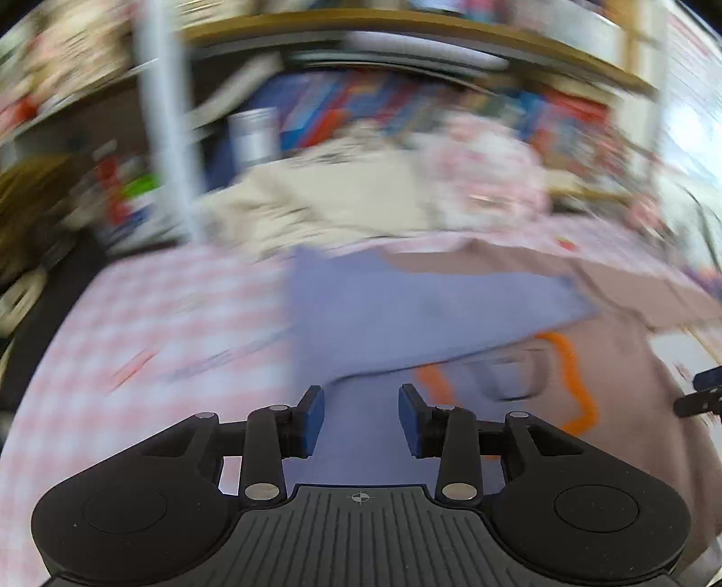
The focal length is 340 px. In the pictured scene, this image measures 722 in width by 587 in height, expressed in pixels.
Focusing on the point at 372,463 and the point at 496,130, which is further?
the point at 496,130

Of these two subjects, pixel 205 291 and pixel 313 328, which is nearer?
pixel 313 328

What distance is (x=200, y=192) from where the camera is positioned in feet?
1.392

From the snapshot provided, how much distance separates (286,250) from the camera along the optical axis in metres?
0.409

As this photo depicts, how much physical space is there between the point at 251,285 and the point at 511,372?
29.3 centimetres

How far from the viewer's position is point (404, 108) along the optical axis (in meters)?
0.466

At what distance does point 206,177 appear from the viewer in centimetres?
48.1

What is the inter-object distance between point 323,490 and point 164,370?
28.0 cm

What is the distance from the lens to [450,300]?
322mm

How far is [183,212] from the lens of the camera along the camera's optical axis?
42.2 centimetres

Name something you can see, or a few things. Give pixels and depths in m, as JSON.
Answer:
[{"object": "purple sleeve", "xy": [433, 307], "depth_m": 0.315}, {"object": "sweater", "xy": [406, 312], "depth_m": 0.311}]

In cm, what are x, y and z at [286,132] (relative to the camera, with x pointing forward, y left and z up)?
(46.0, 11.8, 27.8)

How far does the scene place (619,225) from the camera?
0.519 metres

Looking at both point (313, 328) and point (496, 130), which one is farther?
point (496, 130)

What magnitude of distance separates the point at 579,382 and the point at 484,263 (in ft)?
0.611

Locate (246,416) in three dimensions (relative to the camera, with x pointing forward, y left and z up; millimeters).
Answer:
(239, 89, -80)

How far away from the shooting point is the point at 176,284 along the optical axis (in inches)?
15.43

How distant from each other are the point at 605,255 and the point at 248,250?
0.524 meters
